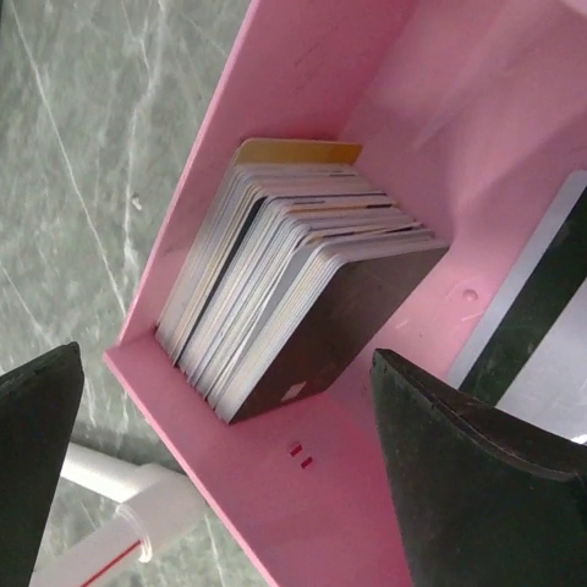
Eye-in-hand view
Input: Estimate depth: the pink tray near (492,94). Give it in inches.
Output: approximately 6.1 inches
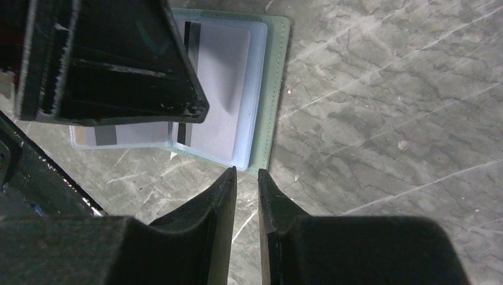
Input: Estimate depth: the dark strip near (107,139). Give it in inches.
Output: approximately 7.0 inches
